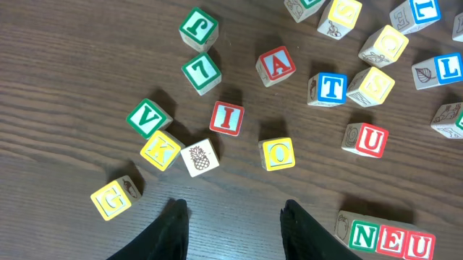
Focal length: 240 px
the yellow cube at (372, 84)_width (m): 0.039
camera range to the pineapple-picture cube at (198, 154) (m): 0.232
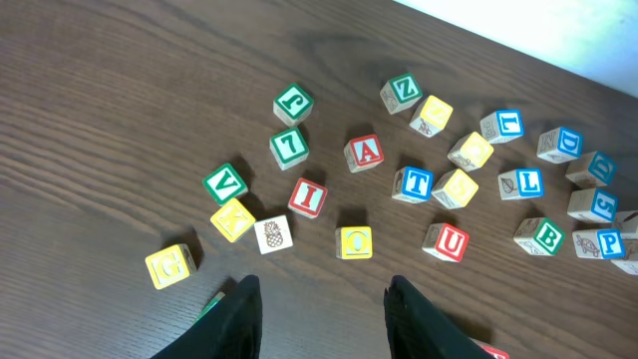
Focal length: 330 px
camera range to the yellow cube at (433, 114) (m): 0.346
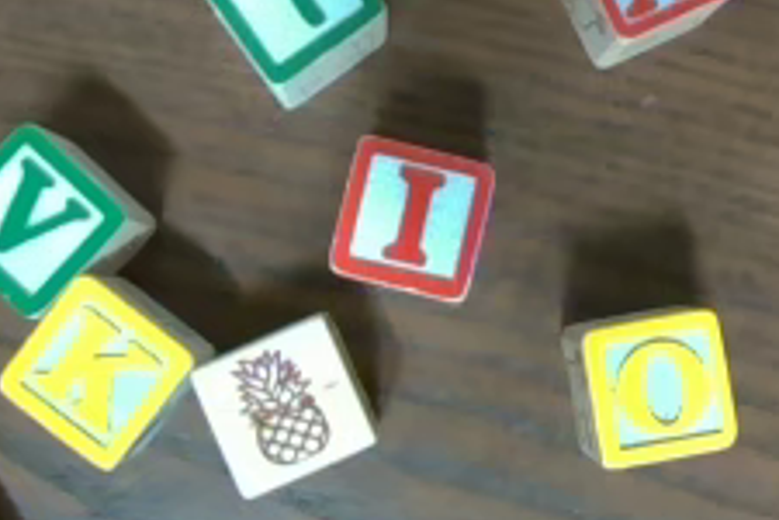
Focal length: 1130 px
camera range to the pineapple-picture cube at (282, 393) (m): 0.234
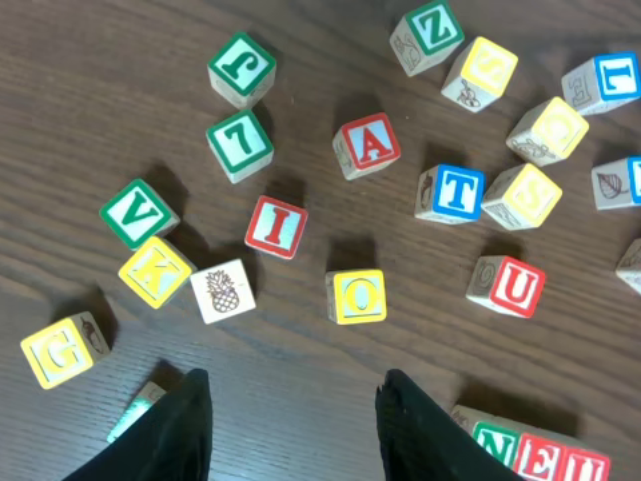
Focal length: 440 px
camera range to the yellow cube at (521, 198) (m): 0.266
